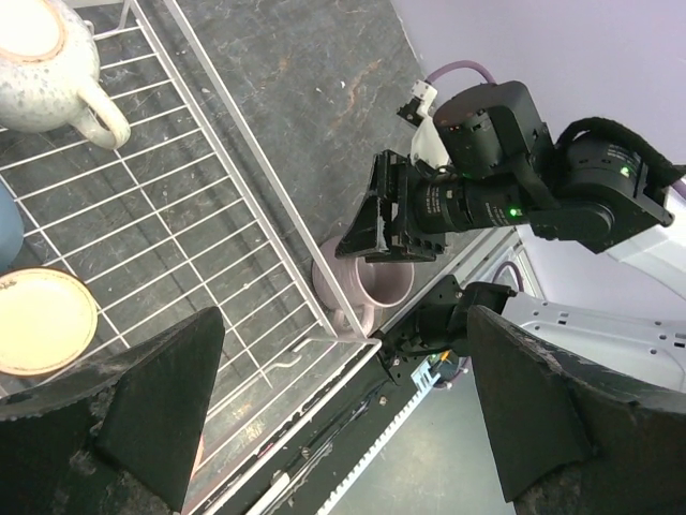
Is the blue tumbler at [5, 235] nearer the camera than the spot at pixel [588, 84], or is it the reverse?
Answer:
The blue tumbler at [5, 235].
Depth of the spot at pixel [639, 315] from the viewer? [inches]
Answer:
29.1 inches.
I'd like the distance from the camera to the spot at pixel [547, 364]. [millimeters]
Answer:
91 millimeters.
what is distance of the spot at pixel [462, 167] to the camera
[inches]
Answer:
13.5 inches.
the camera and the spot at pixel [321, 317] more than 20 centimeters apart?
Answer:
Yes.
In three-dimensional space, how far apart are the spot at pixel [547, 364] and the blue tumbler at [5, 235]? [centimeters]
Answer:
31.3 centimeters.
